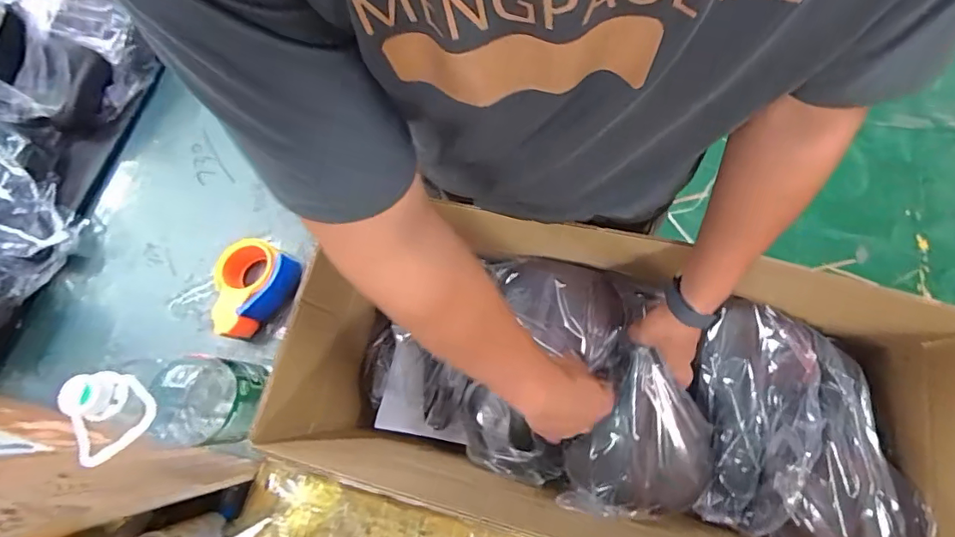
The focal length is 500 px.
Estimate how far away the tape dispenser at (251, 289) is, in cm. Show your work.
Edges: (251, 238), (251, 340)
Real size ≈ 15.7 cm
Size in the image = 340 − 238 = 102 px
Depth = focal length × real size ÷ size in the image = 500 × 15.7 ÷ 102 = 77.0 cm
